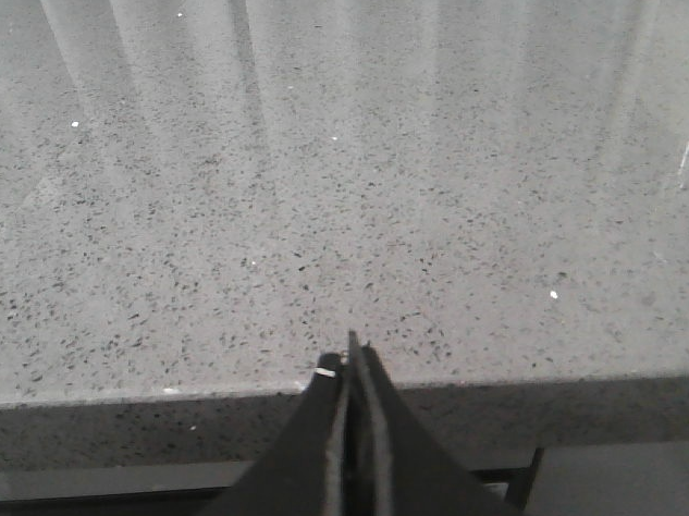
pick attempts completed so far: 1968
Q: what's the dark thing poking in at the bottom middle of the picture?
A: the gripper's fingers
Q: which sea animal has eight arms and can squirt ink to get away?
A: an octopus
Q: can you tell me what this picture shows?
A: a dark gripper is at the front edge of a speckled grey stone-like surface with nothing sitting on it.
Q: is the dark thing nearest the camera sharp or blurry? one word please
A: blurry
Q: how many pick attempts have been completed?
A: 1968 attempts
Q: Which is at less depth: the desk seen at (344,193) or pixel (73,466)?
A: Pixel (73,466).
